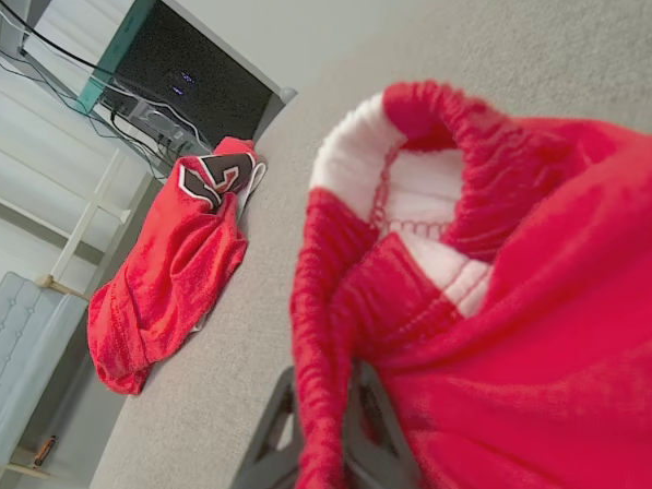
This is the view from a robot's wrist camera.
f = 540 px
the point at x=199, y=282 depth value - 0.35 meters.
the point at x=121, y=195 distance from the point at x=141, y=106 - 1.07 meters.
the point at x=121, y=195 camera depth - 2.75 meters.
the point at x=141, y=106 depth value - 1.79 meters.
